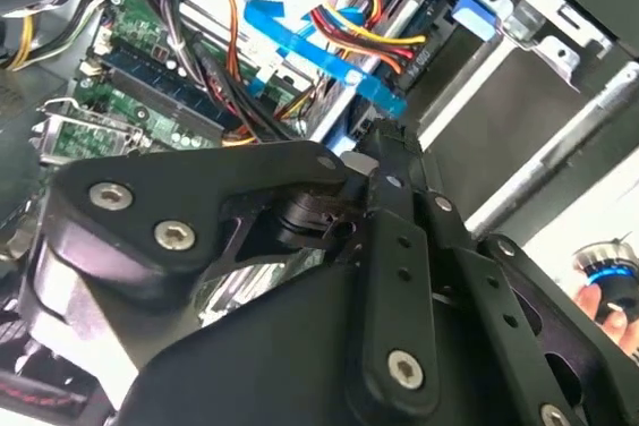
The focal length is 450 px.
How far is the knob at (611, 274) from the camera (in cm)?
39.8
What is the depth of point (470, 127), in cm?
30.7
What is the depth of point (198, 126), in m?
0.34
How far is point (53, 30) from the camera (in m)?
0.32
